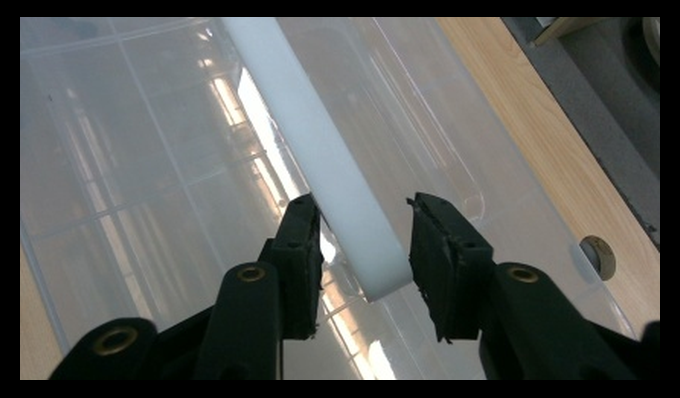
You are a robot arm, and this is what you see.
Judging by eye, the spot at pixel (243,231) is eleven inches from the camera.
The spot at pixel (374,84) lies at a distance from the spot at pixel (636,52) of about sixty-eight inches.
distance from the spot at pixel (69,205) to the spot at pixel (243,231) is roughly five inches
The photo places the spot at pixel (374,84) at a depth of fourteen inches.
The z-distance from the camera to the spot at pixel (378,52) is fifteen inches.
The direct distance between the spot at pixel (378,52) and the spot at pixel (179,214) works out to eleven inches.
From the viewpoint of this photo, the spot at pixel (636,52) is fifty-six inches away.
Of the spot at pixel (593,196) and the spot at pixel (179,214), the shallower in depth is the spot at pixel (179,214).
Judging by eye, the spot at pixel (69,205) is ten inches from the camera.
